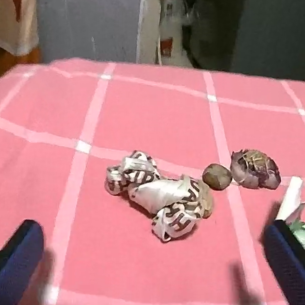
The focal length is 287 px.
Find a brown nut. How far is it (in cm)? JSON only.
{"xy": [216, 176], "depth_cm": 19.0}
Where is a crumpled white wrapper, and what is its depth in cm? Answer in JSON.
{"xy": [164, 193], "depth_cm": 15.3}
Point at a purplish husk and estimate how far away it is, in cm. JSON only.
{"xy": [256, 168], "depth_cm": 19.3}
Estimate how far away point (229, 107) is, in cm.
27.3
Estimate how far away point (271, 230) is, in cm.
10.1
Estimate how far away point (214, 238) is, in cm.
15.8
